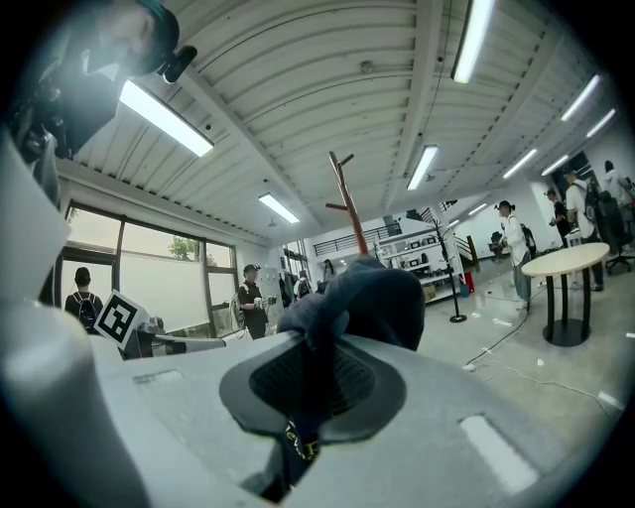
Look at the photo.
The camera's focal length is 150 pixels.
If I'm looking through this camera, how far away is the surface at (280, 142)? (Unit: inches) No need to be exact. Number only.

60

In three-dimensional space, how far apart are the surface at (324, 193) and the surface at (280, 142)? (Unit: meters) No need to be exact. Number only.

1.46

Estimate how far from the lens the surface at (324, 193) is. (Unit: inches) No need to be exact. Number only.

113

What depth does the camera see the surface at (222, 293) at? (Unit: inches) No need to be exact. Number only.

118

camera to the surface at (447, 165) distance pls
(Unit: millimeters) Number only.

2254

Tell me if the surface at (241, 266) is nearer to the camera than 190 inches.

Yes

